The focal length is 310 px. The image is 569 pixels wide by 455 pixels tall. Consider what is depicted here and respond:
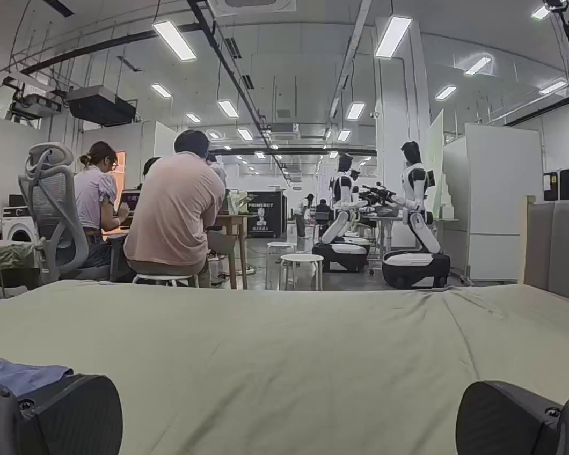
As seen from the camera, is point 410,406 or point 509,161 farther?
point 509,161

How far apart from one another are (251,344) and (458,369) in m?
0.415

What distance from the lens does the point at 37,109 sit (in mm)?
5229

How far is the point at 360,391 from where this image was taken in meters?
0.422

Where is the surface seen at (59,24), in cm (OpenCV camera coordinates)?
(-485.2, -441.9, 446.3)

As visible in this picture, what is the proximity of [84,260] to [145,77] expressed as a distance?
273.76 inches

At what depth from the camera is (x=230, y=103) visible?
727.6cm

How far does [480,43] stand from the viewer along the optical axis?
541.4 cm

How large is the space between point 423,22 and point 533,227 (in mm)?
6413

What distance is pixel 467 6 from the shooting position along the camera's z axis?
4.267m

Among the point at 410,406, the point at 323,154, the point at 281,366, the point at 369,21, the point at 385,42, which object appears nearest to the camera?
the point at 410,406

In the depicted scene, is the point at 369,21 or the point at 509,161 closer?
the point at 509,161

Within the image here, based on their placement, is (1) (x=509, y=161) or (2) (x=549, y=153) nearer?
(1) (x=509, y=161)

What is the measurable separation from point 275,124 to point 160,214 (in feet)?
24.052

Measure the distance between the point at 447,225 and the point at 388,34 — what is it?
2.839m

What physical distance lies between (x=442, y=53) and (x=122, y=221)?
729.4 centimetres

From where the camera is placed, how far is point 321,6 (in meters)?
4.997

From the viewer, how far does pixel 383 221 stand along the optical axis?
3821mm

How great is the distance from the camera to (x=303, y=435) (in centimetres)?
32.2

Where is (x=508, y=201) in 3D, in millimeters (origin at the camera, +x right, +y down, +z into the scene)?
(2412, -301, 2730)

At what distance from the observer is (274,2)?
115.81 inches

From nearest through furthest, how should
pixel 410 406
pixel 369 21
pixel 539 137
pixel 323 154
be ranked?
1. pixel 410 406
2. pixel 539 137
3. pixel 369 21
4. pixel 323 154

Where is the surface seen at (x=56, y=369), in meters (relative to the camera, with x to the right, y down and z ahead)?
(-0.399, 0.242, 0.397)
